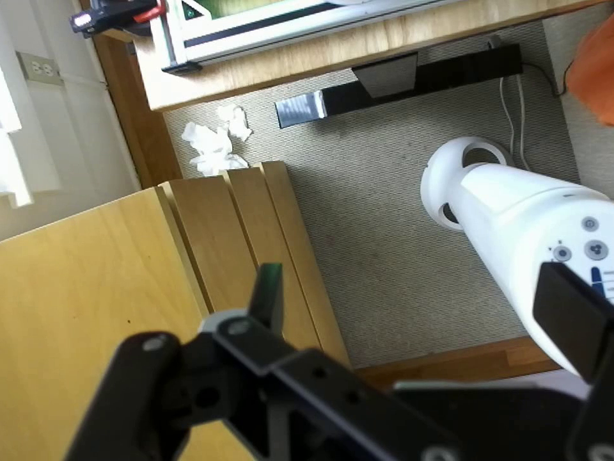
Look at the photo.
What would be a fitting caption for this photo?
A robot gripper hovers over a carpeted floor with wooden furniture, crumpled white tissues and a white appliance.
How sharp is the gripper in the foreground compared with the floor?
Blurrier than the floor
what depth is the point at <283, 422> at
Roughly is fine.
Depth: 10 centimeters.
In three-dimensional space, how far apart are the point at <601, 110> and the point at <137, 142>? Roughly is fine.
roughly 123 centimeters
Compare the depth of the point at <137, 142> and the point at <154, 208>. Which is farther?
The point at <137, 142> lies farther out.
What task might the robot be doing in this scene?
Unclear; possibly picking up crumpled tissues
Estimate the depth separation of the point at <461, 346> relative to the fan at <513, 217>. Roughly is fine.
Roughly 92 centimeters.
